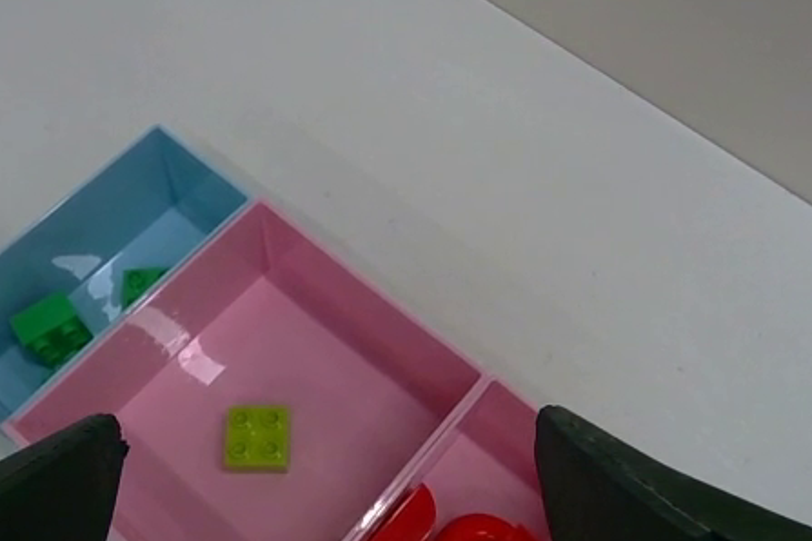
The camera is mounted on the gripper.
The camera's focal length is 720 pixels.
> Suppose the blue container at pixel (x=157, y=202) moved straight down the image without any sideways drift. Would it end up in the right half of the frame?
No
> Does the green brick at pixel (x=258, y=429) fall inside the left half of the frame?
Yes
